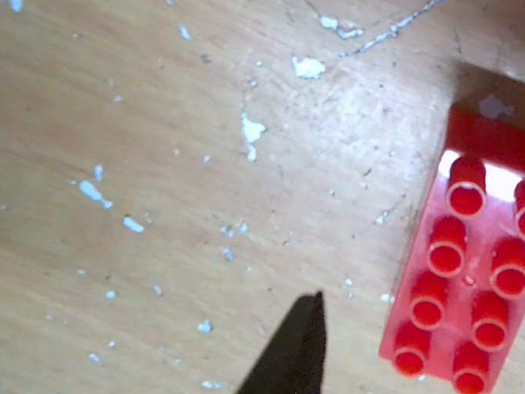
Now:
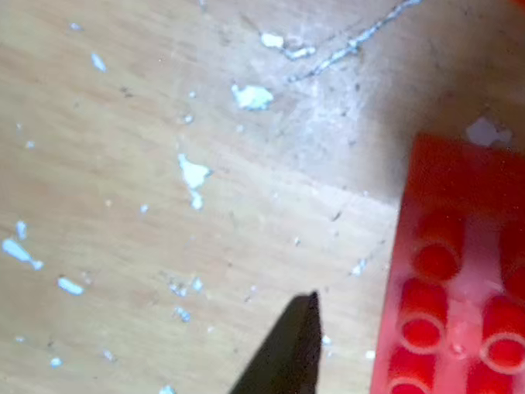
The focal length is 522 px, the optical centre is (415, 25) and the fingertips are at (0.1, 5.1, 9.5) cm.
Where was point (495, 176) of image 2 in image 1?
[503, 144]
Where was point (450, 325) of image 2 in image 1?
[466, 258]
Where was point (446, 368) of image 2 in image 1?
[457, 296]
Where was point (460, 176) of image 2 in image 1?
[475, 140]
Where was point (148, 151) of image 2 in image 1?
[216, 109]
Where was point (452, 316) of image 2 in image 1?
[469, 251]
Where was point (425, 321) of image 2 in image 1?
[449, 248]
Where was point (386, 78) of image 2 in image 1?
[417, 58]
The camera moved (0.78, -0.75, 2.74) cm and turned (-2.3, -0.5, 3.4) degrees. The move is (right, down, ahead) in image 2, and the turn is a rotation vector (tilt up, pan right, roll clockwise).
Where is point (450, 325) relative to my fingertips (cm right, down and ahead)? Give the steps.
In image 1: (466, 258)
Lens distortion: small
With the camera's turn undone = (466, 258) rotated by (2.3, 0.5, -3.4) degrees = (483, 230)
Disparity in y = 230 - 325 = -95 px
Pixels from centre = 230 - 25 = 205 px
Depth = (focal length * move down - pixels from centre * move ahead) / disparity = (522 * (-0.75) - 205 * 2.74) / (-95) = (-391.5 - 561.7) / (-95) = -953.2 / (-95) = 10.0 cm
Right of the camera: about 0.7 cm
Down from the camera: about 5.4 cm
From the fingertips = (right, down, depth) - fingertips = (0.7, 5.4, 10.0) - (0.1, 5.1, 9.5) = (0.6, 0.3, 0.5) cm
Is that point where the fingertips would close? yes
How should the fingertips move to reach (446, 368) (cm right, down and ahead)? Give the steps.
In image 1: (457, 296)
Lens distortion: small
With the camera's turn undone = (457, 296) rotated by (2.3, 0.5, -3.4) degrees = (476, 267)
Disparity in y = 267 - 368 = -101 px
Pixels from centre = 267 - 25 = 242 px
Depth = (focal length * move down - pixels from centre * move ahead) / disparity = (522 * (-0.75) - 242 * 2.74) / (-101) = (-391.5 - 663.08) / (-101) = -1054.58 / (-101) = 10.4 cm
Right of the camera: about 0.6 cm
Down from the camera: about 6.3 cm
From the fingertips = (right, down, depth) - fingertips = (0.6, 6.3, 10.4) - (0.1, 5.1, 9.5) = (0.5, 1.2, 0.9) cm
Is that point where the fingertips would close? maybe
